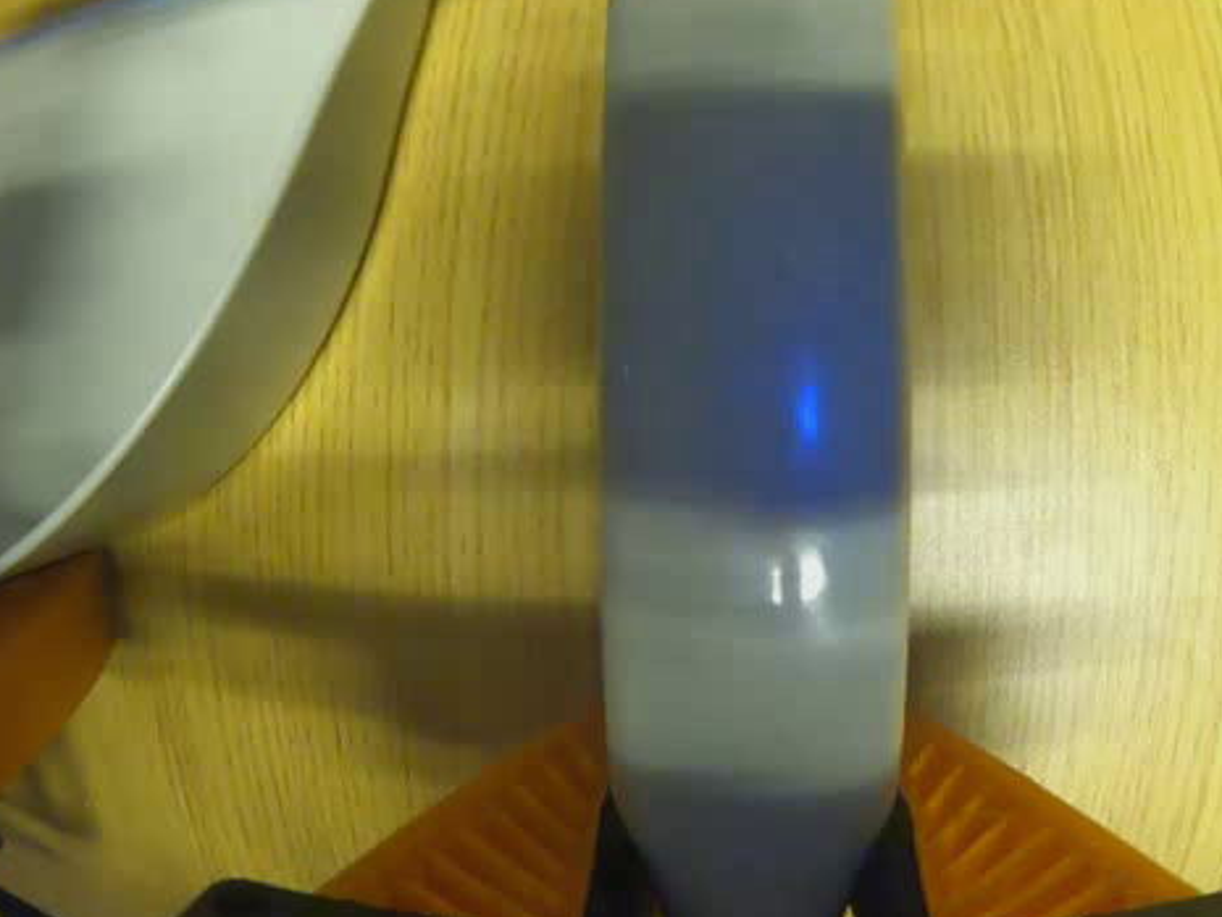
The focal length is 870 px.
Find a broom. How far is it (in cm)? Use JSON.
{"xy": [755, 366], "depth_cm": 9.3}
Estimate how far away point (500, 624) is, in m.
0.149
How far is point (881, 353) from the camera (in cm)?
9.7
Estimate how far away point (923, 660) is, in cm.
14.1
